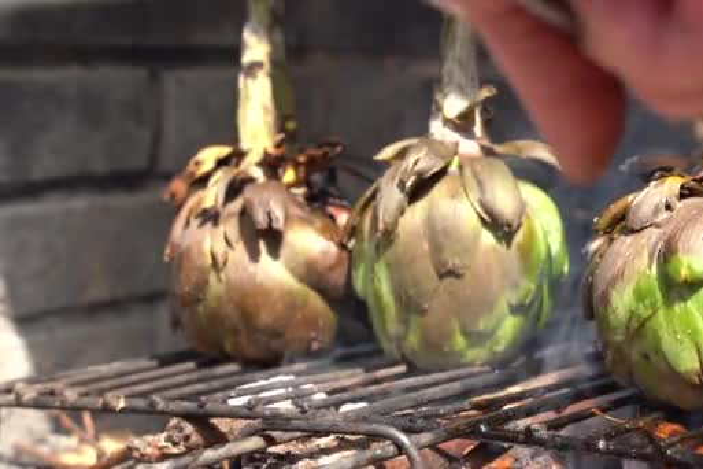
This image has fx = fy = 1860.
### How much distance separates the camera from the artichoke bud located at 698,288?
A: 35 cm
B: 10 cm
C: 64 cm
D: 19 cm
C

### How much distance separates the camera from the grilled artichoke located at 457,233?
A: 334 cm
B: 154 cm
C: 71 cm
C

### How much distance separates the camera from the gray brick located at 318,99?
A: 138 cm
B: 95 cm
B

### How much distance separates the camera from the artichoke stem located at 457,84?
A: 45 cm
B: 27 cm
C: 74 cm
C

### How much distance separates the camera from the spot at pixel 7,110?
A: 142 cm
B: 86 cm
B

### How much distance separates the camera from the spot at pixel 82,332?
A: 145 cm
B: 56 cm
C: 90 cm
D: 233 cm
C

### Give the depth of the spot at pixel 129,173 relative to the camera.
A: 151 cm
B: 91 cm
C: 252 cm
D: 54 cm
B

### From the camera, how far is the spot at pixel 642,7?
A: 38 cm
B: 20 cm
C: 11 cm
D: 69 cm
A

